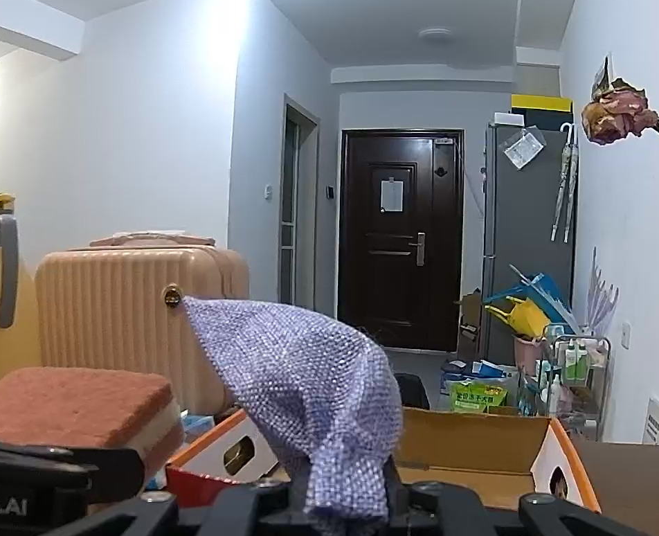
Input: what depth is the spot at pixel x=384, y=426 at
(in inches)
Output: ~4.7 inches
Input: How far away does the spot at pixel x=15, y=469 sit from the point where this was shot, in inches?
Output: ~3.9 inches
Input: Which has the larger depth value, the spot at pixel x=289, y=395 or the spot at pixel x=254, y=11?
Output: the spot at pixel x=254, y=11
Input: What's the range from the camera to the spot at pixel x=44, y=300, in inches?
Output: ~26.4 inches
Input: between the spot at pixel x=154, y=353 and the spot at pixel x=401, y=297 which is further from camera
Output: the spot at pixel x=401, y=297
Input: Could you work out the distance between the spot at pixel x=401, y=297 and the spot at pixel x=384, y=426, in inches?
Output: ~193.0 inches
Input: What's the as-the-crow-flies distance from the spot at pixel x=15, y=469 to the spot at pixel x=154, y=353, in inches?
Output: ~21.6 inches
